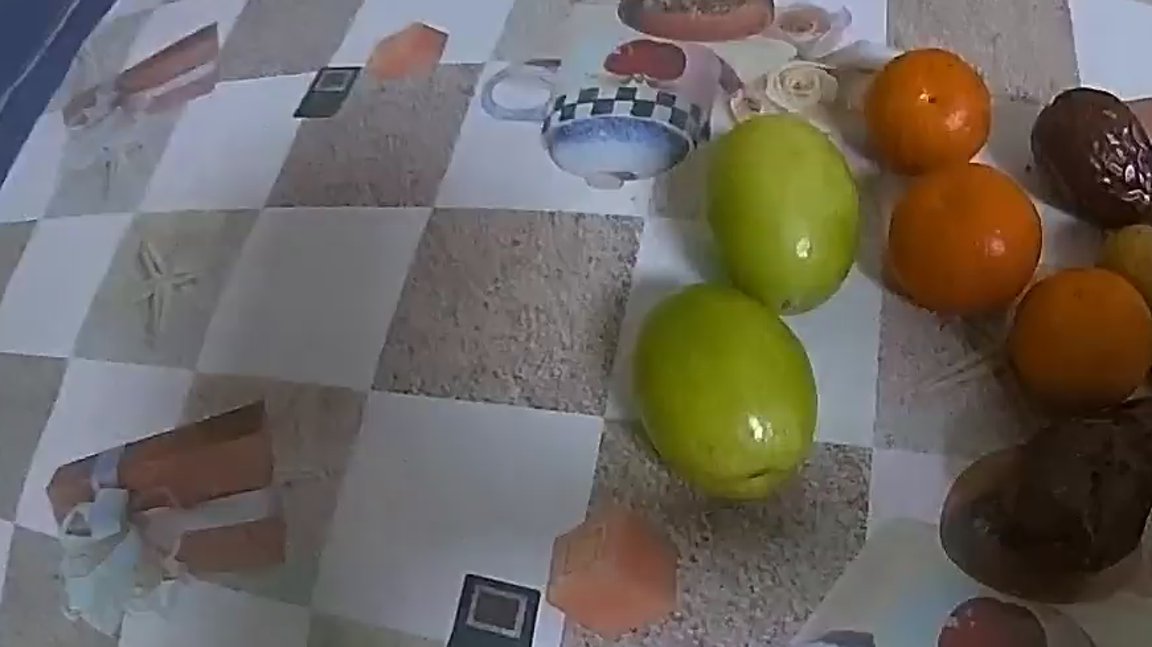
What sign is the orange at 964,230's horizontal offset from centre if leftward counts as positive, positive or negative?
negative
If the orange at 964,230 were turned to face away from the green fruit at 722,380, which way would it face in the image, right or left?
right
